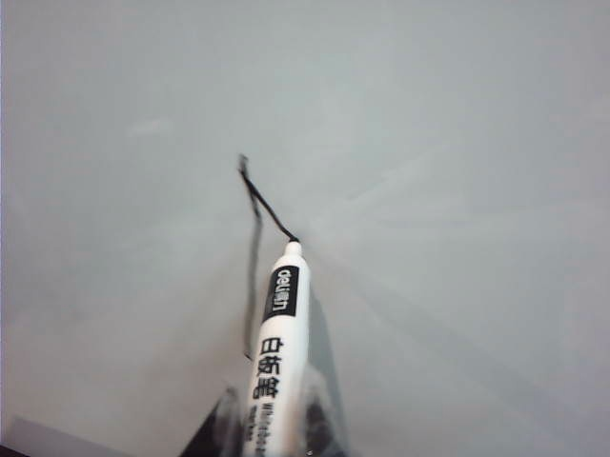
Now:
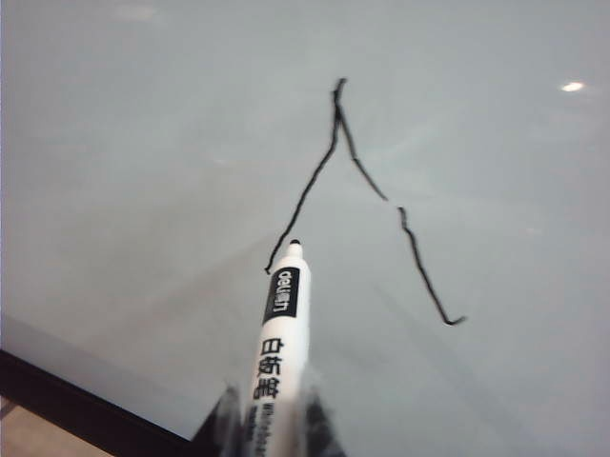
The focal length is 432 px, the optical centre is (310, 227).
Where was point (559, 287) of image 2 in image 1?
[543, 320]
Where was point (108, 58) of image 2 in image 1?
[56, 191]
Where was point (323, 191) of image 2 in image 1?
[268, 268]
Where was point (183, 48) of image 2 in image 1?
[106, 166]
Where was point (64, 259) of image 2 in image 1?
[86, 378]
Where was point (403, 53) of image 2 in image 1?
[285, 117]
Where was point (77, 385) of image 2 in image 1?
out of view
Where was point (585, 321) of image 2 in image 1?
[591, 354]
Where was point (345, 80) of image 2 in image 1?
[247, 159]
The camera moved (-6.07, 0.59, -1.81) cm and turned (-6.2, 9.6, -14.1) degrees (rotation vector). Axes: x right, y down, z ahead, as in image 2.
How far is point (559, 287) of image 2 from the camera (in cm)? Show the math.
Same point in image 1: (543, 320)
Lens distortion: small
With the camera's turn undone = (543, 320) rotated by (6.2, -9.6, 14.1) degrees = (432, 308)
Shift in x = 432 - 559 = -127 px
Pixels from centre = 432 - 310 = 122 px
Depth = (focal length * move right - pixels from centre * move ahead) / shift = (432 * (-6.07) - 122 * (-1.81)) / (-127) = (-2622.24 - (-220.82)) / (-127) = -2401.42 / (-127) = 18.9 cm
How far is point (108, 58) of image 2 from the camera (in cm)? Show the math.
Same point in image 1: (56, 191)
Lens distortion: small
With the camera's turn undone = (56, 191) rotated by (6.2, -9.6, 14.1) degrees = (-35, 56)
Shift in x = -35 - 108 = -143 px
Pixels from centre = -35 - 310 = -345 px
Depth = (focal length * move right - pixels from centre * move ahead) / shift = (432 * (-6.07) - (-345) * (-1.81)) / (-143) = (-2622.24 - 624.45) / (-143) = -3246.69 / (-143) = 22.7 cm
